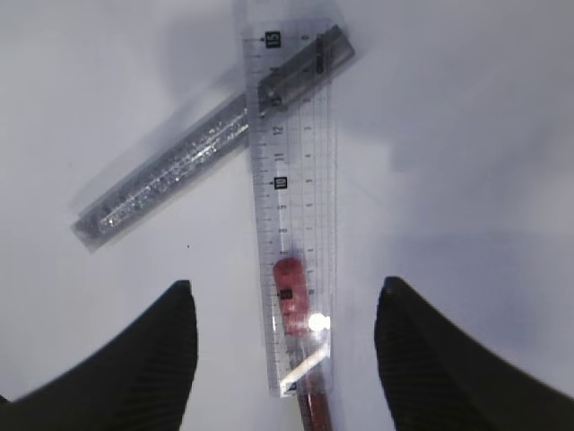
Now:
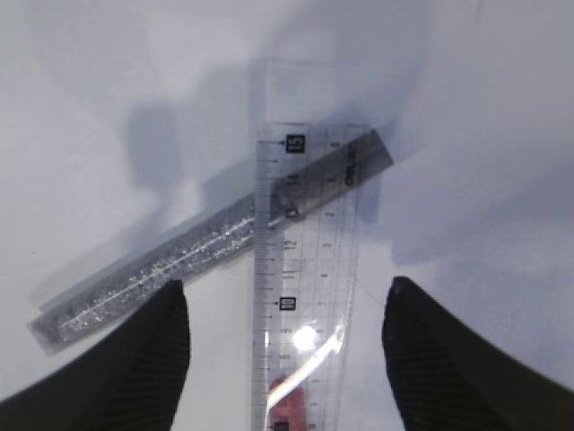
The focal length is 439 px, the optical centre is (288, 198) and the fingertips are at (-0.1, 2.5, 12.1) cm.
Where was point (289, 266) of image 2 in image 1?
[279, 149]
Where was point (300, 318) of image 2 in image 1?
[292, 195]
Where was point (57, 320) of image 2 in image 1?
[96, 216]
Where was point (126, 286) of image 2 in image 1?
[150, 181]
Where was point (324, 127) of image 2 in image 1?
[295, 23]
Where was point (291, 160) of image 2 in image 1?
[271, 54]
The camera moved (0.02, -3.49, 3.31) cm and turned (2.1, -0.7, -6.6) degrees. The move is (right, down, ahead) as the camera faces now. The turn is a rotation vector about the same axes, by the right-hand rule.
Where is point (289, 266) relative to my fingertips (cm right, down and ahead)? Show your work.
In image 1: (279, 149)
Lens distortion: small
Corrected for the turn = (279, 149) rotated by (-2.1, 0.7, 6.6) degrees = (289, 165)
Parallax in y = 165 − 266 = -101 px
Pixels from centre = 165 − 198 = -33 px
Depth = (focal length × move down − pixels from centre × move ahead) / parallax = (439 × (-3.49) − (-33) × 3.31) / (-101) = (-1532.11 − (-109.23)) / (-101) = -1422.88 / (-101) = 14.1 cm
Right of the camera = (x − centre x) × depth / focal length = (289 − 288) × 14.1 / 439 = 0.0 cm
Down from the camera = (y − centre y) × depth / focal length = (266 − 198) × 14.1 / 439 = 2.2 cm
From the fingertips = (right, down, depth) − fingertips = (0.0, 2.2, 14.1) − (-0.1, 2.5, 12.1) = (0.1, -0.3, 2.0) cm
Between the fingers? no
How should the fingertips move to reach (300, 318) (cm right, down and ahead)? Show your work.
In image 1: (292, 195)
Lens distortion: small
Corrected for the turn = (292, 195) rotated by (-2.1, 0.7, 6.6) degrees = (297, 212)
Parallax in y = 212 − 318 = -106 px
Pixels from centre = 212 − 198 = 14 px
Depth = (focal length × move down − pixels from centre × move ahead) / parallax = (439 × (-3.49) − 14 × 3.31) / (-106) = (-1532.11 − 46.34) / (-106) = -1578.45 / (-106) = 14.9 cm
Right of the camera = (x − centre x) × depth / focal length = (300 − 288) × 14.9 / 439 = 0.4 cm
Down from the camera = (y − centre y) × depth / focal length = (318 − 198) × 14.9 / 439 = 4.1 cm
From the fingertips = (right, down, depth) − fingertips = (0.4, 4.1, 14.9) − (-0.1, 2.5, 12.1) = (0.5, 1.6, 2.8) cm
Between the fingers? no
